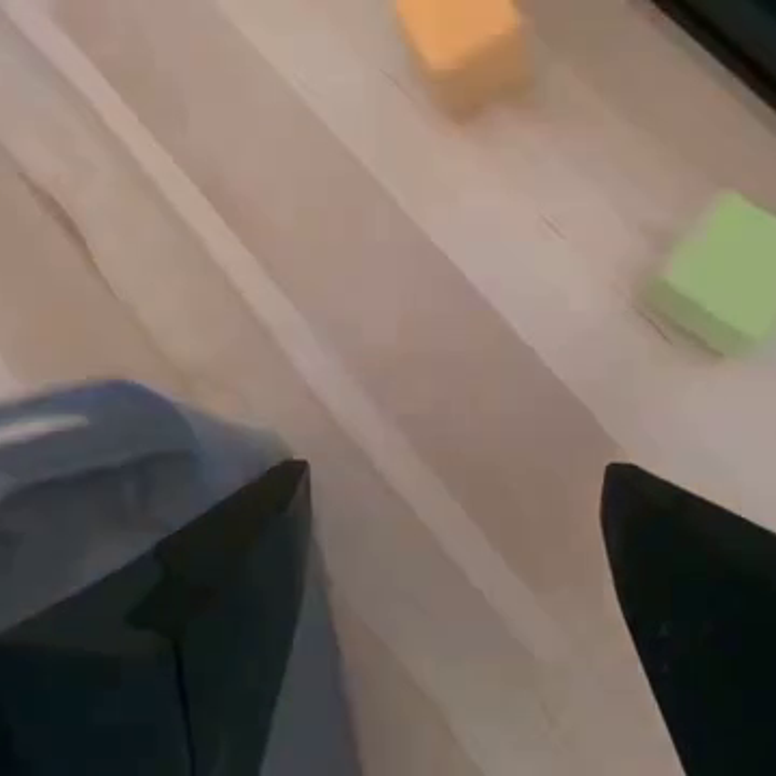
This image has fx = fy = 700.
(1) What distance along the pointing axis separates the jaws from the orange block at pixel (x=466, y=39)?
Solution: 5 inches from the fingertips.
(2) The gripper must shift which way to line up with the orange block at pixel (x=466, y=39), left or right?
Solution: Hmm, right.
